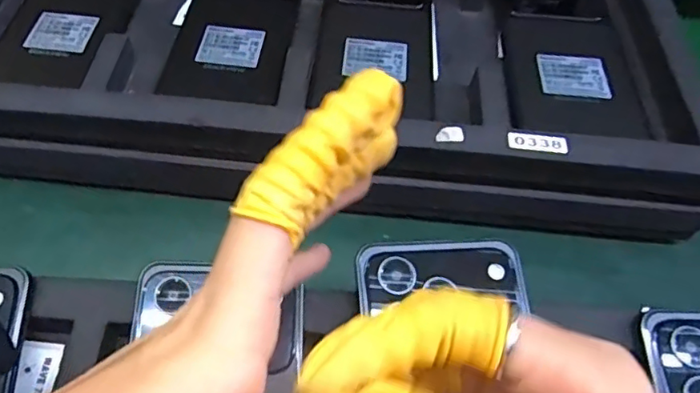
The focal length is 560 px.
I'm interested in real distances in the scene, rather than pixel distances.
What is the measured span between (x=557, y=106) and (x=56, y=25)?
12.91 inches

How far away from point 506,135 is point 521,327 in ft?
0.619

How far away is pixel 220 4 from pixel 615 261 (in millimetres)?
307

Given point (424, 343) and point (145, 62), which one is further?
point (145, 62)

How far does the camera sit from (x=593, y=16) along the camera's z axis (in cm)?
40.0

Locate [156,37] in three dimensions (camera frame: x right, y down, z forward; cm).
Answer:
(-13.7, -11.3, 38.2)

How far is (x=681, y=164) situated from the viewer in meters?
0.315

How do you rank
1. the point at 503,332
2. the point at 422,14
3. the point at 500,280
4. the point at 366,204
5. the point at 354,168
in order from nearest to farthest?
the point at 503,332
the point at 354,168
the point at 500,280
the point at 366,204
the point at 422,14

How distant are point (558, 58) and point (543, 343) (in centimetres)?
27.5

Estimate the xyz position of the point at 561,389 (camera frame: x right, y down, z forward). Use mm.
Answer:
(49, 45, 140)

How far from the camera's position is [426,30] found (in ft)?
1.258

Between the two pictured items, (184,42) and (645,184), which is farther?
(184,42)

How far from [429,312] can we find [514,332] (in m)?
0.020

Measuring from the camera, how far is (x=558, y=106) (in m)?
0.350

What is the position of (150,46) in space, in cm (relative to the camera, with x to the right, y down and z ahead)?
(-13.9, -10.4, 37.4)

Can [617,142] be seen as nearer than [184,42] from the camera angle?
Yes

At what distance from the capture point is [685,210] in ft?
1.129

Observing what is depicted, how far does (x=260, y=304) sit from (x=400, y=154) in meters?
0.191

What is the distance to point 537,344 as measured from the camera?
14.3cm

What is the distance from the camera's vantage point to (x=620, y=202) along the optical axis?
1.085ft

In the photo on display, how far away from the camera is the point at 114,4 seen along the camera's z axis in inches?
14.94

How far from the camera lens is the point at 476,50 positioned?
387 mm

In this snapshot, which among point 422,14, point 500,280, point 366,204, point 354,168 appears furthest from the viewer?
point 422,14
